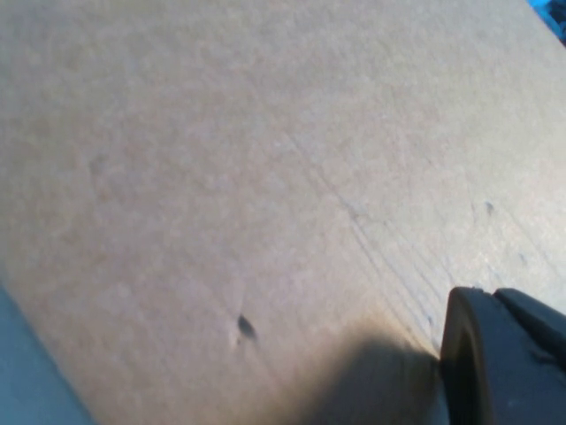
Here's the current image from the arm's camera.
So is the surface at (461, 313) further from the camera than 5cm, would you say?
Yes

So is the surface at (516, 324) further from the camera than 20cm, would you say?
No

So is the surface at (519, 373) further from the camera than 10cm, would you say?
No

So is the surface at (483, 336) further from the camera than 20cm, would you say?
No

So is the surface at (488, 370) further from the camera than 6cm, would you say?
Yes

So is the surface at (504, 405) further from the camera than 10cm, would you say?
No

